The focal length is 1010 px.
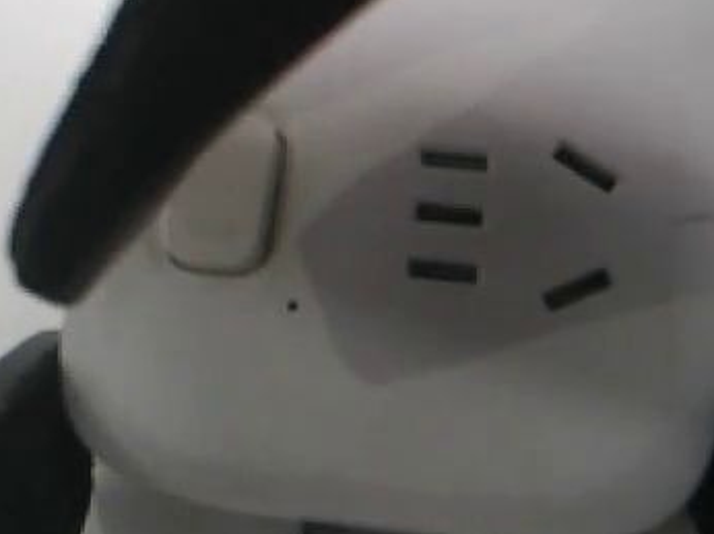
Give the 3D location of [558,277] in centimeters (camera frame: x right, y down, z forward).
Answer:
(2.0, 0.1, 10.1)

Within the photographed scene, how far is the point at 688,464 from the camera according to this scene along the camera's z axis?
0.096 metres

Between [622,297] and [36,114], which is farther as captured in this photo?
[36,114]

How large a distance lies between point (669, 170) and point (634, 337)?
1.7 cm

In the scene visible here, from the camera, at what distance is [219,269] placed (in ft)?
0.333

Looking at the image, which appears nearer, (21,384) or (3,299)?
(21,384)

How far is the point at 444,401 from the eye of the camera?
0.101m

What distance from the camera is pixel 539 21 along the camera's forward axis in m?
0.105

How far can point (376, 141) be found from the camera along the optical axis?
104mm

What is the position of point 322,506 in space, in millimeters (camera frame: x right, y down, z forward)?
(-3, 23, 101)

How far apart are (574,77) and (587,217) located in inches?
0.59

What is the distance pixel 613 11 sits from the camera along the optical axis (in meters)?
0.105

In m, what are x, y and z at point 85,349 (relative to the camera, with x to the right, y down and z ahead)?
(-0.027, 0.008, 0.102)

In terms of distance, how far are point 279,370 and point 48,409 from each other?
23 millimetres

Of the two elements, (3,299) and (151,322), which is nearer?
(151,322)

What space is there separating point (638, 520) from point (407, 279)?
3.2cm

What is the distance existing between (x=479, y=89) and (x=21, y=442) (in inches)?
2.17

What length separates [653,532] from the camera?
4.13 inches

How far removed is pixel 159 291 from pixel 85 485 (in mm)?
20

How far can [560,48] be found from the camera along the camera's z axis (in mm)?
105

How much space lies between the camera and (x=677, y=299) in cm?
10.1
